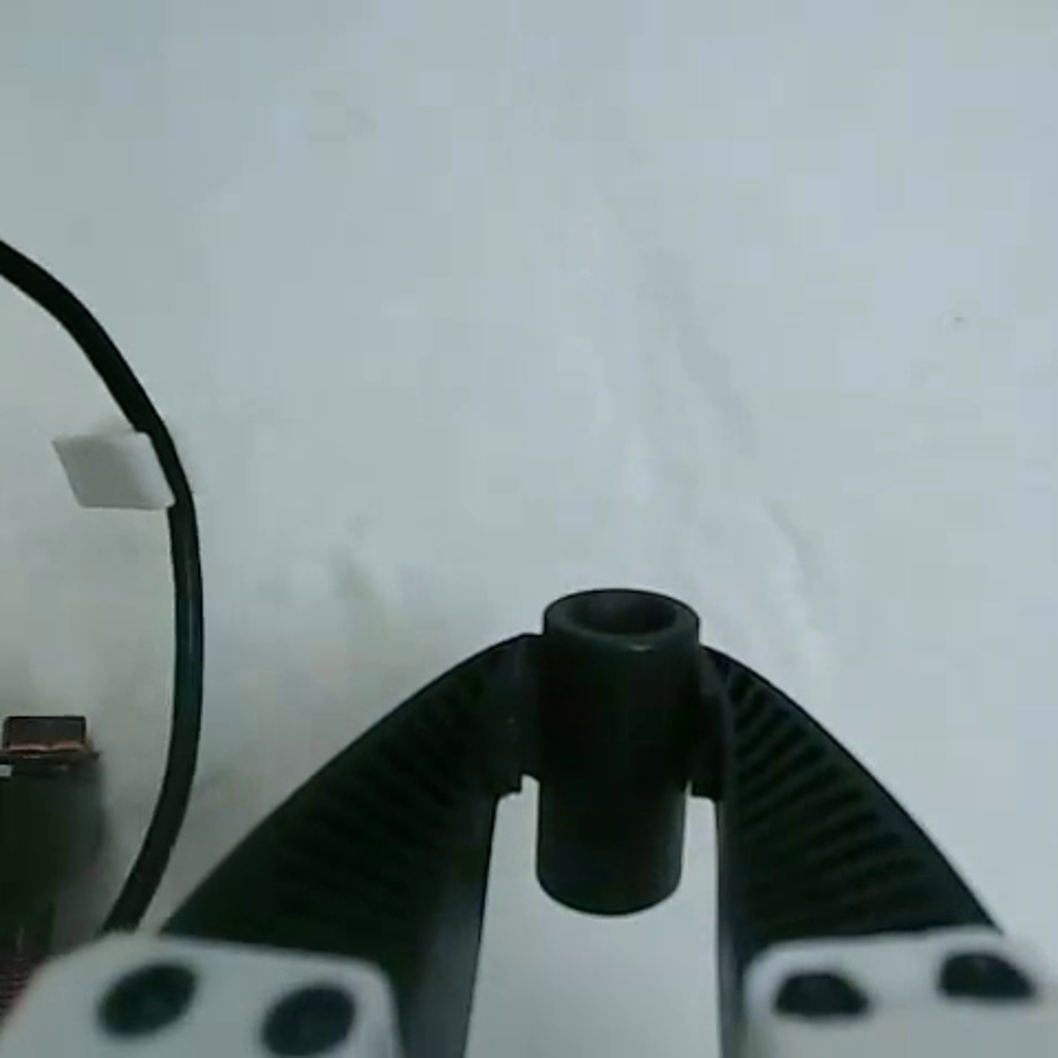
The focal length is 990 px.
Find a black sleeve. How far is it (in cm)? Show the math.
Position in the image: (618, 761)
Opposite edges: (630, 591), (630, 913)
Size in the image = 913 - 591 = 322 px
Actual size ≈ 4.1 cm
Depth = focal length · actual size / size in the image = 990 · 4.1 / 322 = 12.6 cm
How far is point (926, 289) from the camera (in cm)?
20.2
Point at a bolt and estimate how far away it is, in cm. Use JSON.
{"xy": [34, 761], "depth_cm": 19.3}
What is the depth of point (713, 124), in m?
0.22
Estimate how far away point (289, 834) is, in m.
0.09
